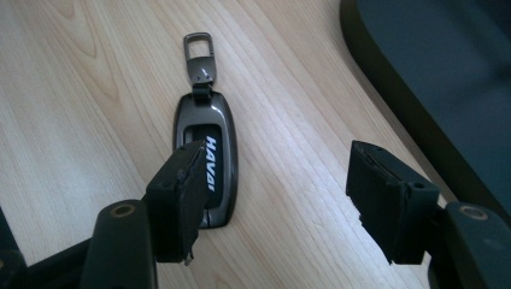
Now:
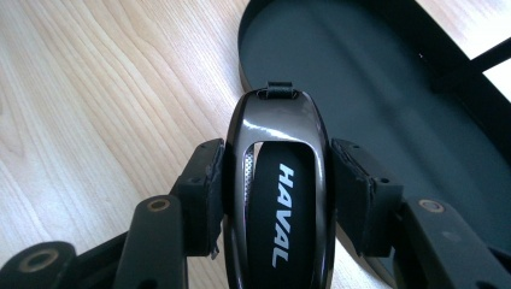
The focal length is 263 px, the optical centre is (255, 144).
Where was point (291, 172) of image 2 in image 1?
moved
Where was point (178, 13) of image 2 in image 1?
out of view
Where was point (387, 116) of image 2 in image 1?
[503, 76]
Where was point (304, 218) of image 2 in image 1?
moved
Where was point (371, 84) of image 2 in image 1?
[485, 42]
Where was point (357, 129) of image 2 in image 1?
[468, 89]
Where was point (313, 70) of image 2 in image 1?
[420, 25]
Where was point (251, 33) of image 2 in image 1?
out of view
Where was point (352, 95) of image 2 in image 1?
[463, 53]
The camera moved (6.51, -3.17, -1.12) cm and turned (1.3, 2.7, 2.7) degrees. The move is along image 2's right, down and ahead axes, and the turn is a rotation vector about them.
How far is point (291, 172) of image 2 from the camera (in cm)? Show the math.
In image 1: it moved, so can't triangulate
Depth ≈ 8.3 cm
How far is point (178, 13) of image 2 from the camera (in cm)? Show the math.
In image 1: out of view, so can't triangulate
Depth ≈ 22.7 cm
